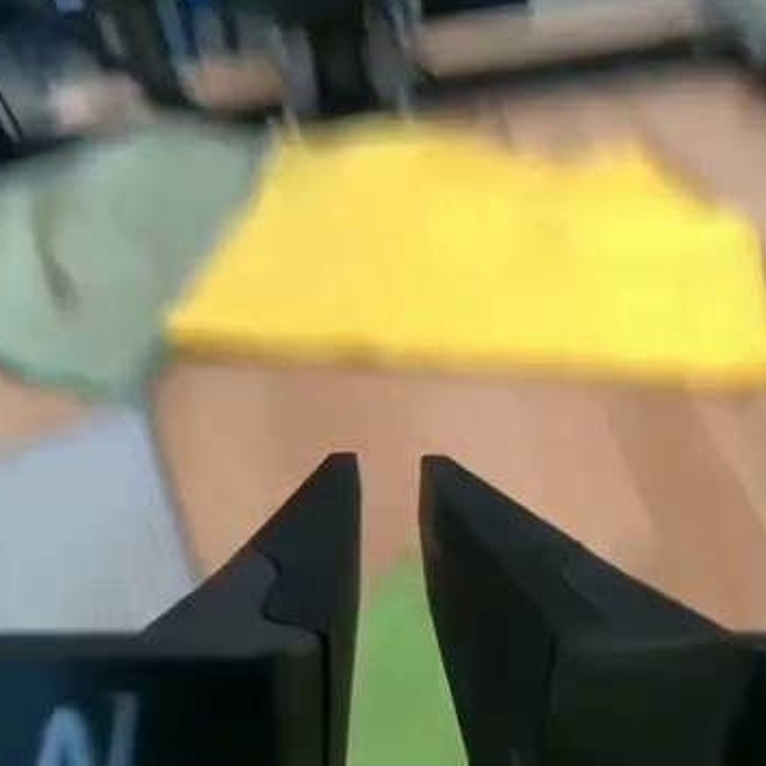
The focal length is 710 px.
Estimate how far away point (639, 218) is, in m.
0.50
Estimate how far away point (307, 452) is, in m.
0.39
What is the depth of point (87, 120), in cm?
72.8
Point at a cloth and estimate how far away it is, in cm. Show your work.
Position in the image: (428, 252)
Endpoints: (229, 235), (760, 266)
Size in the image = √((760 - 229)² + (266 - 235)²) = 532 px
Actual size ≈ 37.3 cm
Distance from the camera = focal length · actual size / size in the image = 710 · 37.3 / 532 = 49.8 cm
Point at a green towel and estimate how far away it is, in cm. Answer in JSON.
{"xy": [90, 226], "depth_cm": 58.2}
